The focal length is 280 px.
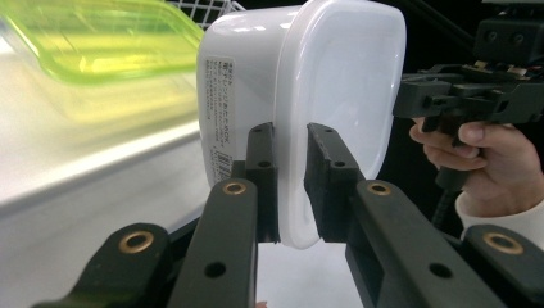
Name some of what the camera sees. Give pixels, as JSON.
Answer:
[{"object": "container", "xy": [340, 77]}]

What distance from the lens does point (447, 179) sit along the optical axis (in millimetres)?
267

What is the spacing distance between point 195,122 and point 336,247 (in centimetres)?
37.5

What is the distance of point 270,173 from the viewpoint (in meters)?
0.081

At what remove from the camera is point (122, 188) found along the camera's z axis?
38.5 cm

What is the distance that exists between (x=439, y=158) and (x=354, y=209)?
227 mm

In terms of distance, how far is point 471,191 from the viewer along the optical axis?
0.274 m

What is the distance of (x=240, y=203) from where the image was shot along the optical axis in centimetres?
6.8

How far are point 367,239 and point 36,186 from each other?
184 mm

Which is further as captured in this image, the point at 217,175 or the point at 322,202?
the point at 217,175

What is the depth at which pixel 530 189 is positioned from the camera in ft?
0.824

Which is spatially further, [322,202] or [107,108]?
[107,108]

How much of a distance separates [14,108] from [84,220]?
0.191m

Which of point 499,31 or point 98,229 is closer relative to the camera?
point 499,31

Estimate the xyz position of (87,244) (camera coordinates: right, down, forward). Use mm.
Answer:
(-212, 104, 318)

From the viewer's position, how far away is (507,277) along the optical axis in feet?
0.162

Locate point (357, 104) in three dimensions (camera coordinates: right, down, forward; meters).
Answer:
(0.053, -0.031, 0.172)

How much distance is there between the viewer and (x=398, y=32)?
0.166 metres
